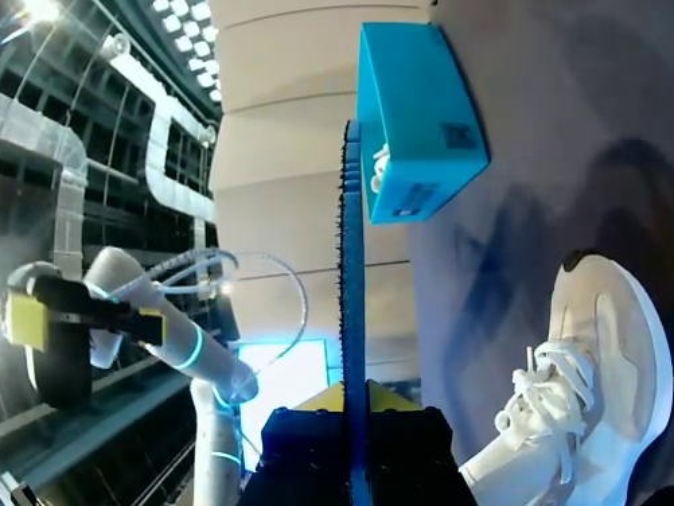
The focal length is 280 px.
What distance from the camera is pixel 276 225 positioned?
1.923 metres

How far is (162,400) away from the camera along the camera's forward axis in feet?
14.415

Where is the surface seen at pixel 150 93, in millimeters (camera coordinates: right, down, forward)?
(-3750, -3239, 4059)

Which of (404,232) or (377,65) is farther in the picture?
(404,232)

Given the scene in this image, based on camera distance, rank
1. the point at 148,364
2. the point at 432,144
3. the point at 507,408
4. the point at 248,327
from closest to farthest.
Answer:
1. the point at 507,408
2. the point at 432,144
3. the point at 248,327
4. the point at 148,364

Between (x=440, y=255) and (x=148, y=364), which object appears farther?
(x=148, y=364)

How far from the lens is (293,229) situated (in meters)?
1.927

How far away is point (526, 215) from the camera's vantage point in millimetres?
265

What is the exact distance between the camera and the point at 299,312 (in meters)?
2.039

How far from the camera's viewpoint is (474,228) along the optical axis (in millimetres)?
410

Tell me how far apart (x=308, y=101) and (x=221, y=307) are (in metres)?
6.065

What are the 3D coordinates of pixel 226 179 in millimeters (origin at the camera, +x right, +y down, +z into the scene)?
(-772, -520, 1834)

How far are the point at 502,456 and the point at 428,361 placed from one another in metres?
0.694

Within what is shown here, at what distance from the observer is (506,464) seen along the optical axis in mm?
110

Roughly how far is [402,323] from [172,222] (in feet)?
19.004

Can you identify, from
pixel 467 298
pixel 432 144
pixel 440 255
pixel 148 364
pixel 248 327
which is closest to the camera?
pixel 432 144

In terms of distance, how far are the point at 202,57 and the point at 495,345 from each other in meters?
6.404

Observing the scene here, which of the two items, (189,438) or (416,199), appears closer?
(416,199)

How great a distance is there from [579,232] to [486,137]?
0.202 metres

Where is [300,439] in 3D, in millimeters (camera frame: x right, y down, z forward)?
(-10, 47, 61)

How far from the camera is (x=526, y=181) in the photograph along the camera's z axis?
25.5cm

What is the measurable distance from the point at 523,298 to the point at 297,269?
1.772 m

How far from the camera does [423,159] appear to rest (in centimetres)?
33.4
